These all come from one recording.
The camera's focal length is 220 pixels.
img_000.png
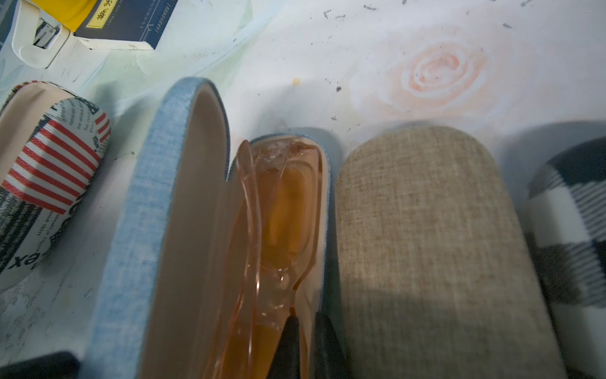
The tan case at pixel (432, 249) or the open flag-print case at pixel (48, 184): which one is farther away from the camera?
the open flag-print case
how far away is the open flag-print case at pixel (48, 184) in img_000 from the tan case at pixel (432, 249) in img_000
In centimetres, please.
approximately 23.8 cm
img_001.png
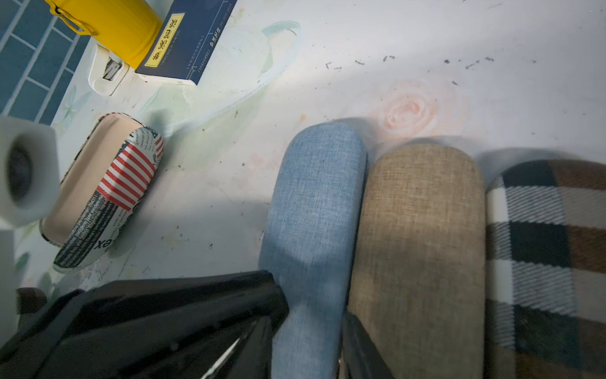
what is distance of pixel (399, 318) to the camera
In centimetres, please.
approximately 10.5 cm
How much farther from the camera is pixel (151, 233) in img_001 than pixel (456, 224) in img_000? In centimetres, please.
17.2 cm
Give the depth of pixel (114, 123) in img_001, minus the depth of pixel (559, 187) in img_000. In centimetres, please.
19.1 cm
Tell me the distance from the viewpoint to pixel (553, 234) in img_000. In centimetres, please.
approximately 6.7 cm
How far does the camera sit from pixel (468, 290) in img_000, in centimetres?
approximately 6.8 cm
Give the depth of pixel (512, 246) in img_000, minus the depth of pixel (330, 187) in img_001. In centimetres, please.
-7.0 cm
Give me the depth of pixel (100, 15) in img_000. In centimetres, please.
approximately 26.1 cm
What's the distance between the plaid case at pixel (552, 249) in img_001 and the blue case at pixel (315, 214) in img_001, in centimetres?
approximately 10.8 cm
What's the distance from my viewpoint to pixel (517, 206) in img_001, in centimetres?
approximately 10.6 cm
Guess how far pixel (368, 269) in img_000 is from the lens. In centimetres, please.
approximately 8.0 cm
